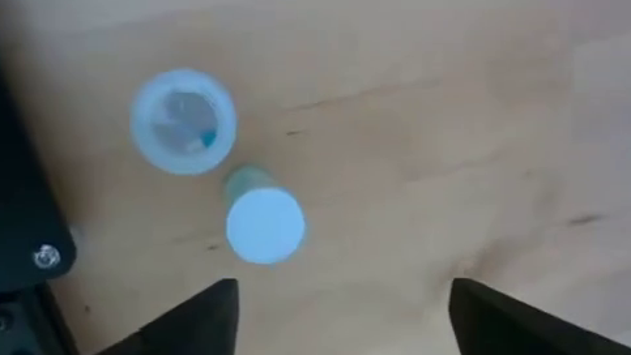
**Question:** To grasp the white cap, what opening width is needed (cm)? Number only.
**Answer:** 2.6

